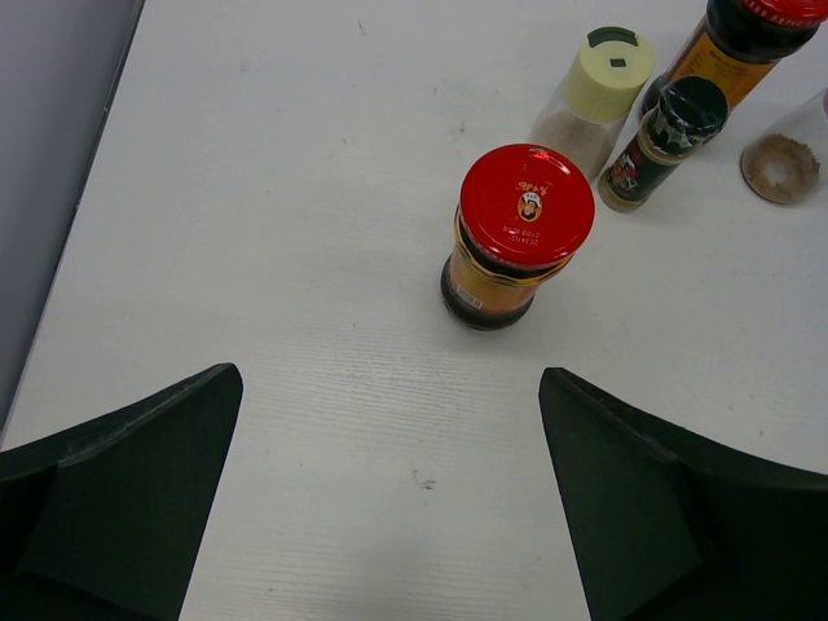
**Which one is the hand closer to, the cream jar near [599, 97] or the red-lidded sauce jar near [524, 233]?
A. the cream jar B. the red-lidded sauce jar**
B. the red-lidded sauce jar

